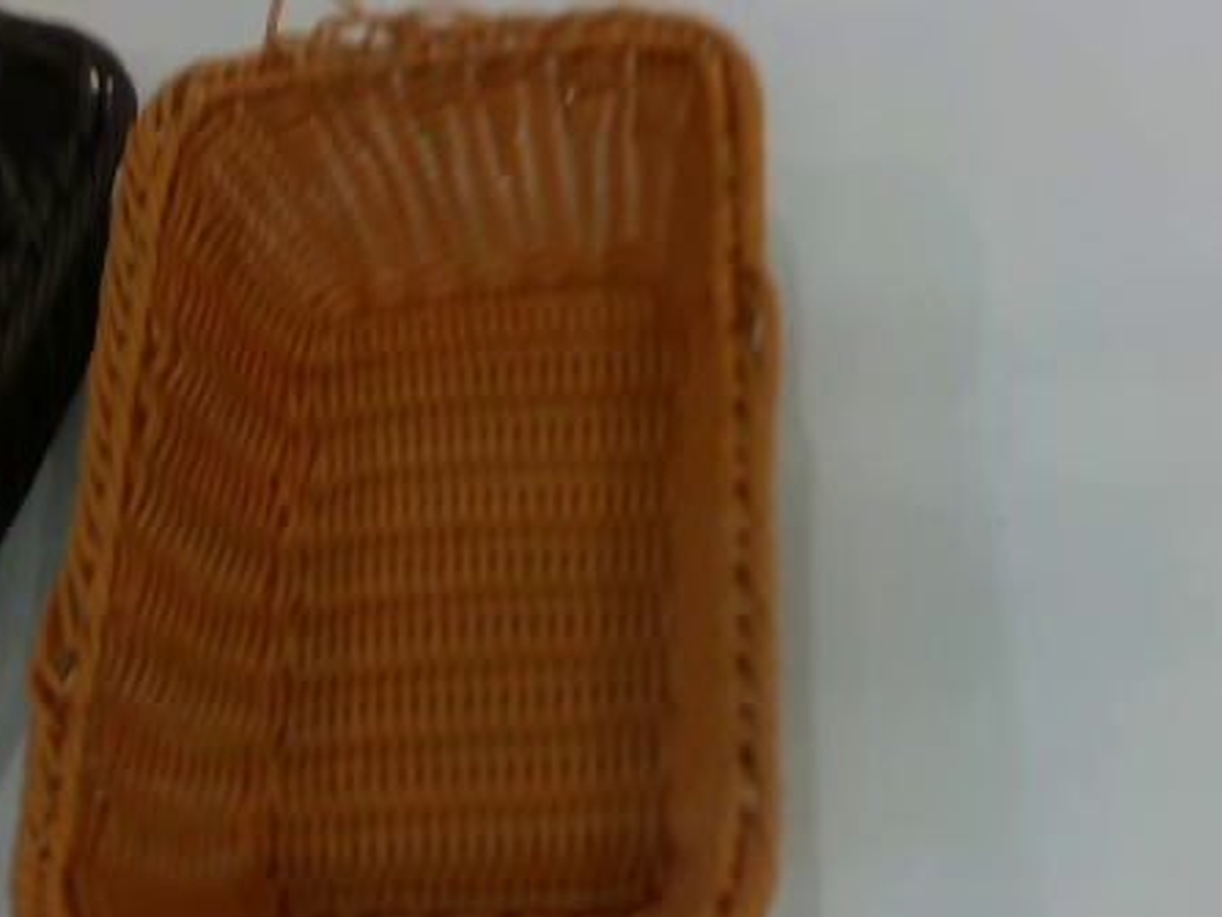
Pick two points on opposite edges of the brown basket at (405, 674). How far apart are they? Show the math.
Actual size ≈ 20.0 cm
Edges: (78, 518), (770, 518)
Apparent size = 770 − 78 = 692 px
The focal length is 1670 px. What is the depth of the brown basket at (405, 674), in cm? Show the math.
Distance = focal length × actual size ÷ apparent size = 1670 × 20.0 ÷ 692 = 48.3 cm
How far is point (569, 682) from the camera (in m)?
0.52
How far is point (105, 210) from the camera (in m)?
0.56
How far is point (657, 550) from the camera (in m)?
0.53
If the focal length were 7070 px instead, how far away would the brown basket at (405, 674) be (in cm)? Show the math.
Distance = focal length × actual size ÷ apparent size = 7070 × 20.0 ÷ 692 = 204.3 cm
